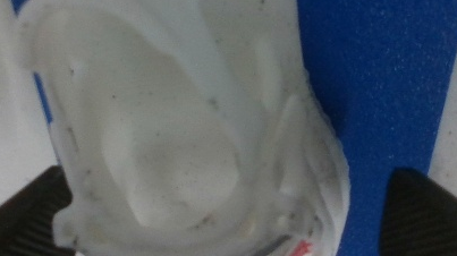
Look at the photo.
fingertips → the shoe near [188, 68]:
3.7 centimetres
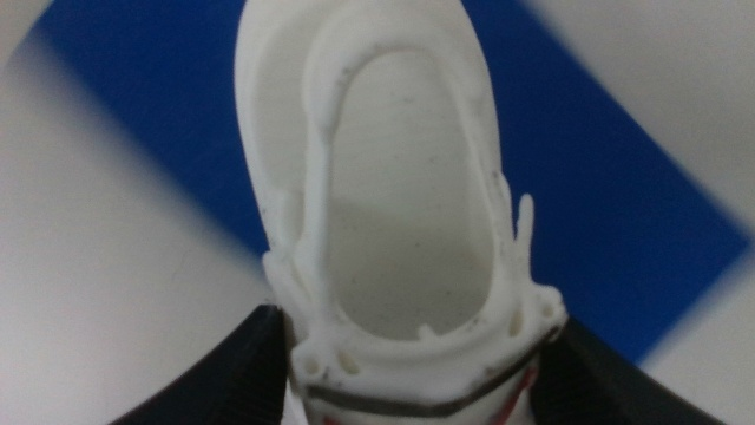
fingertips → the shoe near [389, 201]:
3.8 centimetres
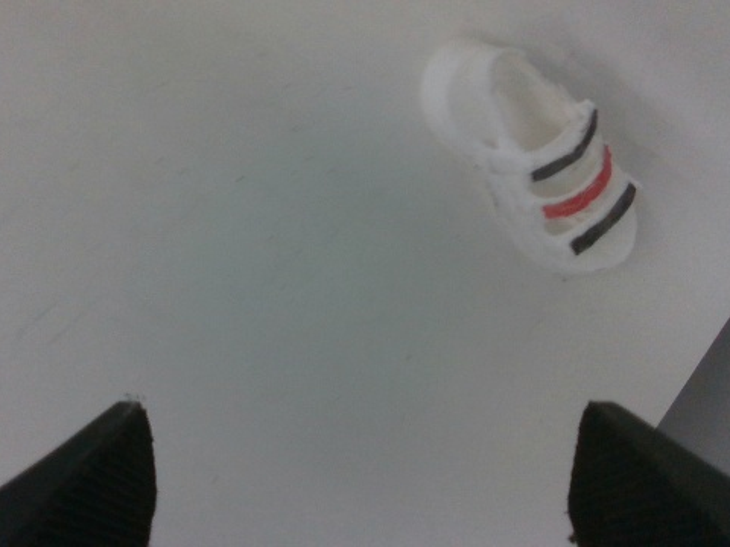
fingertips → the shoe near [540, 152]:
19.5 centimetres
